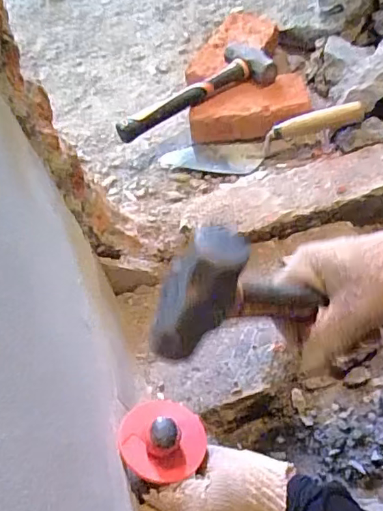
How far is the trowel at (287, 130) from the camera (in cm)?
80.7
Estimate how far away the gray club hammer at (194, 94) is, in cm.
84.2
